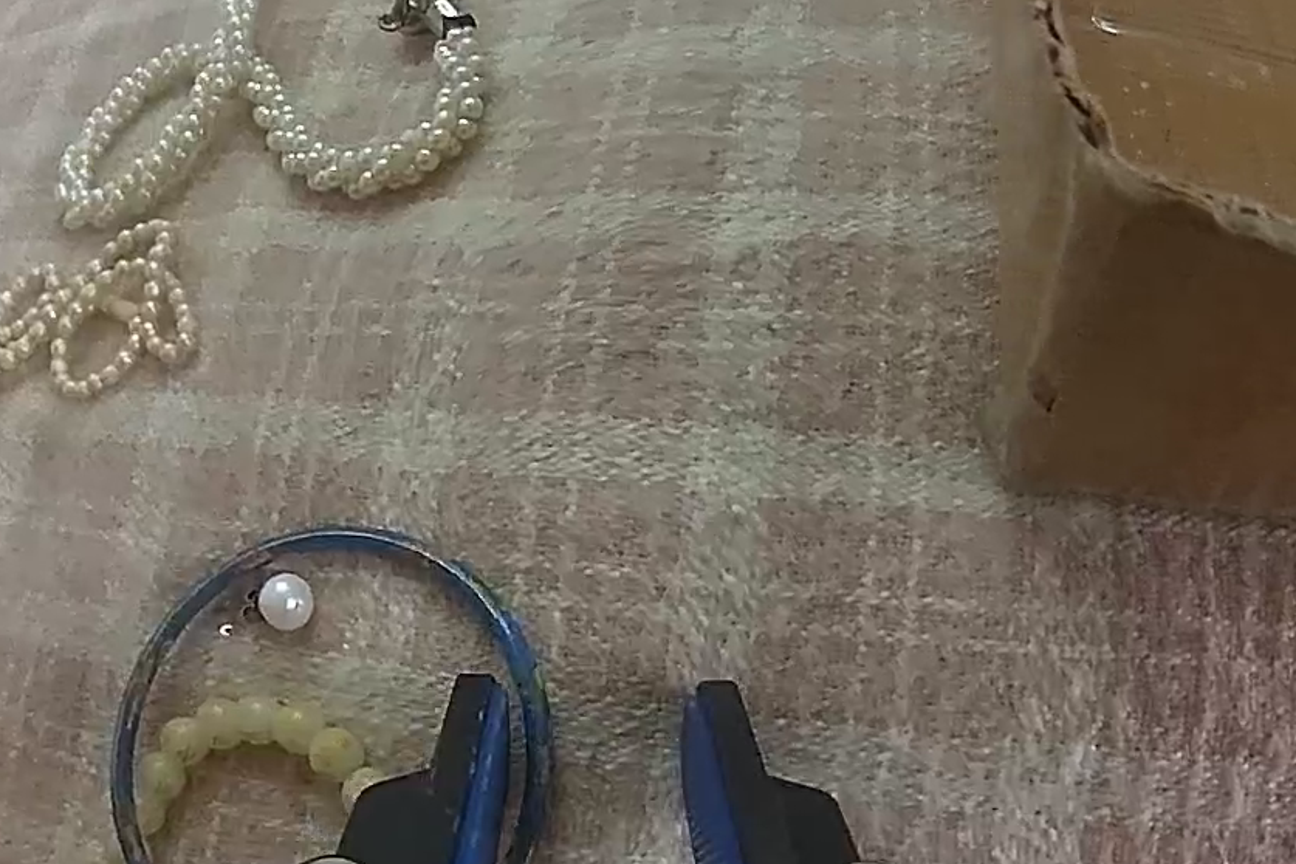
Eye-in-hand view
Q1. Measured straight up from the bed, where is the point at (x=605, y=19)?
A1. About 0 millimeters

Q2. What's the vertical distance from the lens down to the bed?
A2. About 124 millimeters

